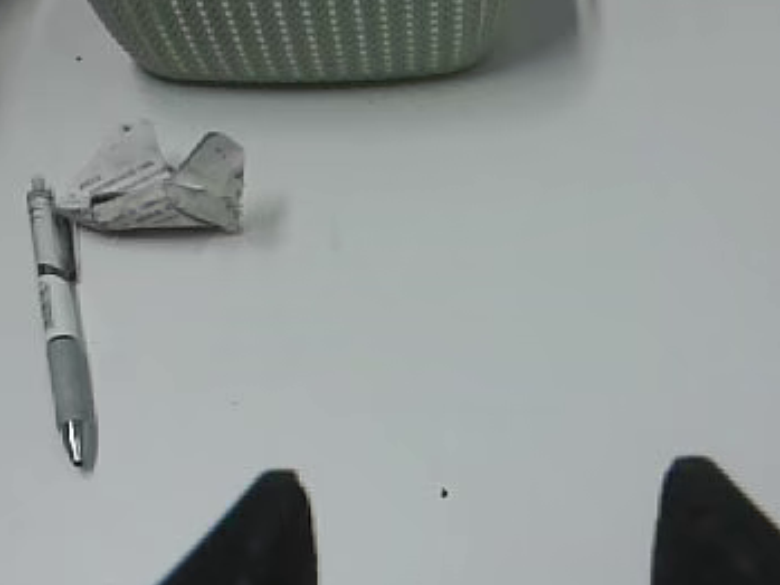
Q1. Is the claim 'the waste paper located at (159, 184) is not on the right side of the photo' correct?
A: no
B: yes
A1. B

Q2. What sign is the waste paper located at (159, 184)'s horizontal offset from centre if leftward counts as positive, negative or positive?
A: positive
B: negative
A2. A

